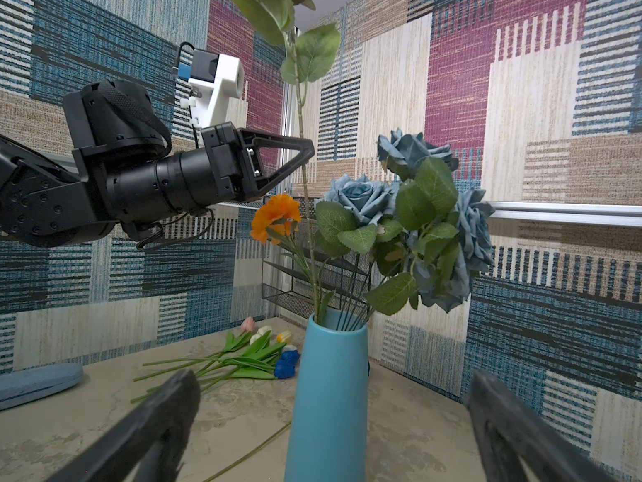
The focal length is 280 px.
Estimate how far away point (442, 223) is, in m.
0.232
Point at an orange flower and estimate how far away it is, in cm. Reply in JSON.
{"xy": [277, 217], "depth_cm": 37.7}
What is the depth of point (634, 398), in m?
0.445
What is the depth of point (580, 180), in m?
0.491
